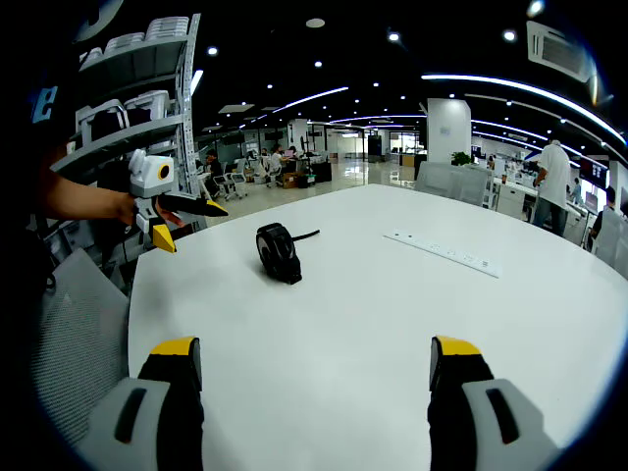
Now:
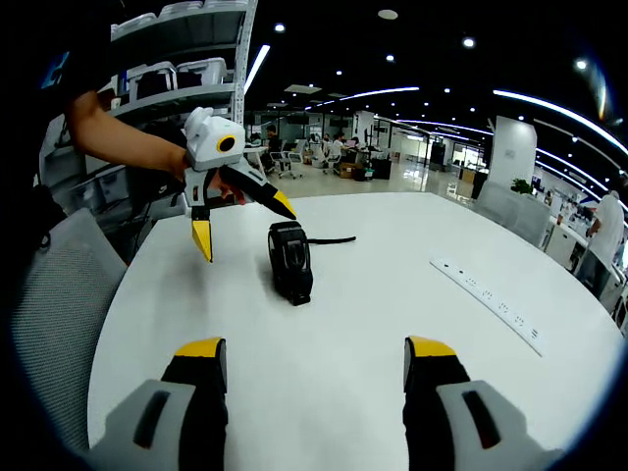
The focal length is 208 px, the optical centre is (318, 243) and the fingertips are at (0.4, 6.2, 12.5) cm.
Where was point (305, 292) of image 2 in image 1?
[297, 272]
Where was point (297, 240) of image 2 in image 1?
[282, 235]
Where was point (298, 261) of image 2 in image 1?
[288, 249]
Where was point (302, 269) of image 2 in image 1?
[290, 256]
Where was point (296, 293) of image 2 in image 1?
[291, 275]
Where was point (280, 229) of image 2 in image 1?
[267, 229]
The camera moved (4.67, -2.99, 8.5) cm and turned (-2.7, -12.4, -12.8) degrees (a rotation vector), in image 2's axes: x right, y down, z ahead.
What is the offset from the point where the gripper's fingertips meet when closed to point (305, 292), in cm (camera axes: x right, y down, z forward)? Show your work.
Same point in image 1: (297, 272)
Lens distortion: small
Corrected for the turn = (297, 272) rotated by (2.7, 12.4, 12.8) degrees = (337, 262)
Parallax in x = 337 − 305 = 32 px
Pixels from centre = 337 − 318 = 19 px
Depth = (focal length × move right − pixels from centre × move ahead) / parallax = (208 × 4.67 − 19 × 8.5) / 32 = (971.36 − 161.5) / 32 = 809.86 / 32 = 25.3 cm
Right of the camera ≈ -1.7 cm
Down from the camera ≈ 6.1 cm
Offset = (right, down, depth) − fingertips = (-1.7, 6.1, 25.3) − (0.4, 6.2, 12.5) = (-2.1, -0.1, 12.8) cm
Would the fingertips close on that exact spot? no
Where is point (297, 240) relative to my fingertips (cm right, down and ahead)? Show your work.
Same point in image 1: (282, 235)
Lens distortion: small
Corrected for the turn = (282, 235) rotated by (2.7, 12.4, 12.8) degrees = (331, 223)
Parallax in x = 331 − 297 = 34 px
Pixels from centre = 331 − 318 = 13 px
Depth = (focal length × move right − pixels from centre × move ahead) / parallax = (208 × 4.67 − 13 × 8.5) / 34 = (971.36 − 110.5) / 34 = 860.86 / 34 = 25.3 cm
Right of the camera = (x − centre x) × depth / focal length = (297 − 318) × 25.3 / 208 = -2.6 cm
Down from the camera = (y − centre y) × depth / focal length = (240 − 243) × 25.3 / 208 = -0.4 cm
Offset = (right, down, depth) − fingertips = (-2.6, -0.4, 25.3) − (0.4, 6.2, 12.5) = (-3.0, -6.6, 12.8) cm
Would the fingertips close on that exact spot? no
